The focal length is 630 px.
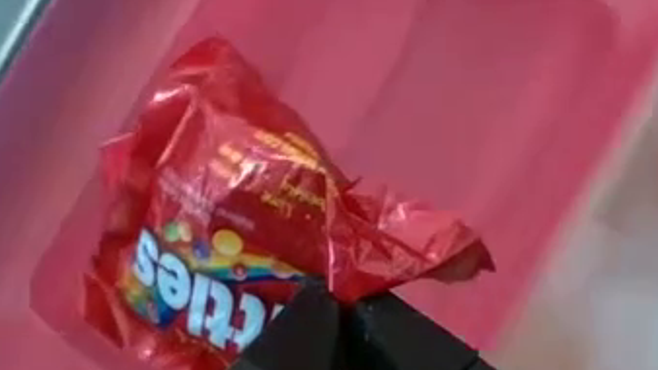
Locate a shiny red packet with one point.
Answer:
[238,234]

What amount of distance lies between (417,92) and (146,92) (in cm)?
11.9

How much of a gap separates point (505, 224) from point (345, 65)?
0.091 m

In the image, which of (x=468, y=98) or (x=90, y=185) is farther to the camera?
(x=90, y=185)

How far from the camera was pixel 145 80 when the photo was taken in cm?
27.9

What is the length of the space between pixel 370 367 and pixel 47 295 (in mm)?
231

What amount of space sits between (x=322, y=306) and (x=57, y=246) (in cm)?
22.1

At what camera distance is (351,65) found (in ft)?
0.872

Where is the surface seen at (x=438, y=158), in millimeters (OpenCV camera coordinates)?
(43, -10, 253)

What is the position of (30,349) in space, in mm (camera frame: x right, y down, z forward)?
(-129, 71, 262)

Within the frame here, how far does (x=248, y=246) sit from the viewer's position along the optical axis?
4.30 inches

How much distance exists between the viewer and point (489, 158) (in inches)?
9.84

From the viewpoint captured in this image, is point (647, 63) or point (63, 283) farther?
point (63, 283)

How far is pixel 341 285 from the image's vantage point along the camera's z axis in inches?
3.85

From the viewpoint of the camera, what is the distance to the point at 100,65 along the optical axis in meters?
0.276

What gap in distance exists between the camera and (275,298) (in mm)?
108

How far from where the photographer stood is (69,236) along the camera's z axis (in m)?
0.275
